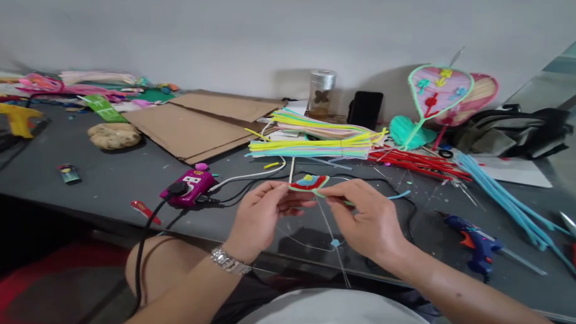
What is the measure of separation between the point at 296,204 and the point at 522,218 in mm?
484

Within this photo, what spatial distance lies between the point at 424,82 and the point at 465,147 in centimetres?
25.8

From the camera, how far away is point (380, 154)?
1.723 feet

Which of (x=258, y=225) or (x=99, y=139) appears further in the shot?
(x=99, y=139)

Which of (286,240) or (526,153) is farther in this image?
(526,153)

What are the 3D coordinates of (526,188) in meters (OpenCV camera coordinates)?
(0.596, 0.086, 0.450)

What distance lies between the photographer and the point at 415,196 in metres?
0.428

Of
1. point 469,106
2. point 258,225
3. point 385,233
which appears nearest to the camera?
point 385,233

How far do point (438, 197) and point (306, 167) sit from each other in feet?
1.044

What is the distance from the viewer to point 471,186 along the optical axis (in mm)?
444

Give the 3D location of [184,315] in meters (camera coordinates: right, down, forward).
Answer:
(-0.107, 0.210, 0.202)

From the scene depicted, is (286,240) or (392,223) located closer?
(392,223)

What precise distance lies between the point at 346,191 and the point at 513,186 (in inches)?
21.82

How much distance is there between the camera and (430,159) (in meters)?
0.522

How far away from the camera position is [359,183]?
0.225 m

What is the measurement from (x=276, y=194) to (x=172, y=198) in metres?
0.240

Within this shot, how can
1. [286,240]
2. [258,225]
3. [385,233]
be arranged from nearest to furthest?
1. [385,233]
2. [258,225]
3. [286,240]

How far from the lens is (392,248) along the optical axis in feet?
0.619

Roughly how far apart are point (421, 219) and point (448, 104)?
1.274ft

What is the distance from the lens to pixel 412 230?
0.362 metres

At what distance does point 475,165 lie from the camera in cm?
48.6

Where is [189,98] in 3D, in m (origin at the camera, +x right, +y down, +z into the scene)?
(-0.319, -0.272, 0.740)

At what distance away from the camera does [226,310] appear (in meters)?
0.323
